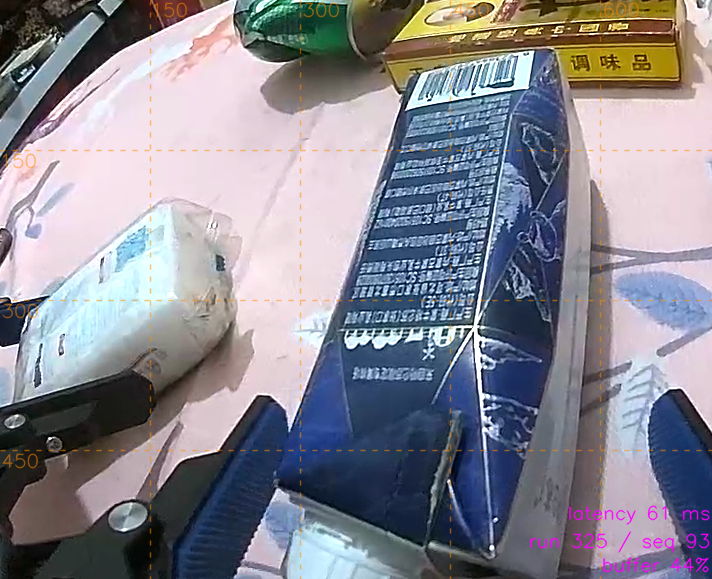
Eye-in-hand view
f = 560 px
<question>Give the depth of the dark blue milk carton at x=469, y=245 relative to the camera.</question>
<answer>10.0 cm.</answer>
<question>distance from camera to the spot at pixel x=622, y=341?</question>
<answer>12.8 cm.</answer>
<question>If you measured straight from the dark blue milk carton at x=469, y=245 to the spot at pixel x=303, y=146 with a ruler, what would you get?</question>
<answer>16.8 cm.</answer>
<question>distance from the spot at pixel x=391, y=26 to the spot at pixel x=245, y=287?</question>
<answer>14.6 cm.</answer>
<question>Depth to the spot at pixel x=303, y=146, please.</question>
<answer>25.1 cm.</answer>
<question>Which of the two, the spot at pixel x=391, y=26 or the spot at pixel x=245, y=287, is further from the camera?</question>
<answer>The spot at pixel x=391, y=26.</answer>
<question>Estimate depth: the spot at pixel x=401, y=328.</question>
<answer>9.7 cm.</answer>
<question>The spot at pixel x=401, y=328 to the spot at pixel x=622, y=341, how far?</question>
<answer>6.6 cm.</answer>
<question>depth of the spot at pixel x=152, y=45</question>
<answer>61.8 cm.</answer>
